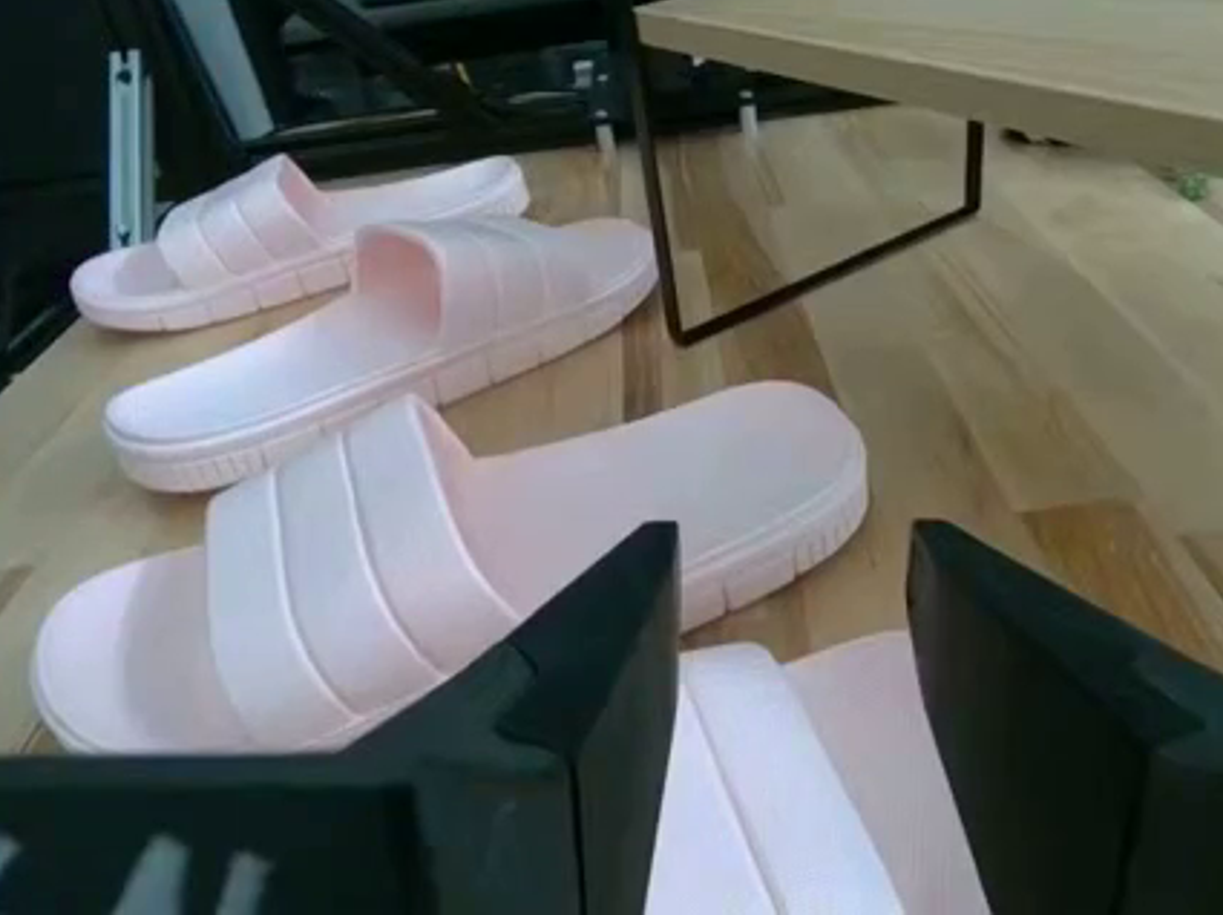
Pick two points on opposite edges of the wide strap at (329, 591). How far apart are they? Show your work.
Actual size: about 7.0 cm
Endpoints: (213, 654), (457, 524)
Apparent size = sqrt((457 - 213)^2 + (654 - 524)^2) = 276 px
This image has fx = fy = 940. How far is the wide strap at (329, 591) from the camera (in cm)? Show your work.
Distance = focal length * actual size / apparent size = 940 * 7.0 / 276 = 23.8 cm
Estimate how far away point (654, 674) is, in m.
0.085
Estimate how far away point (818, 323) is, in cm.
43.5
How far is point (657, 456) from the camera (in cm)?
31.5
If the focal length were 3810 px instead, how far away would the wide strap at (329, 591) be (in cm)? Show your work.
Distance = focal length * actual size / apparent size = 3810 * 7.0 / 276 = 96.6 cm
